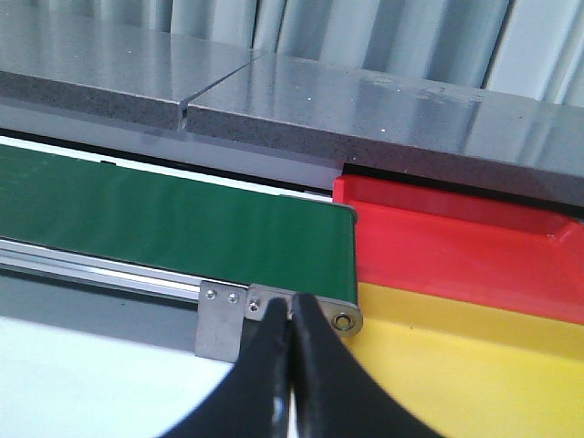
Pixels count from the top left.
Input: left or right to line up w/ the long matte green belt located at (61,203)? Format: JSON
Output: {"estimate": "left"}
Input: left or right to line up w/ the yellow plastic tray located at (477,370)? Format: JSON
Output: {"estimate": "right"}
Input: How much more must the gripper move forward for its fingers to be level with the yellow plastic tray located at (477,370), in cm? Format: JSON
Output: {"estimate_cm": 19.9}
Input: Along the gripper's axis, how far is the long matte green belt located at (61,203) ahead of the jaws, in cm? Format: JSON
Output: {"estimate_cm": 24.9}
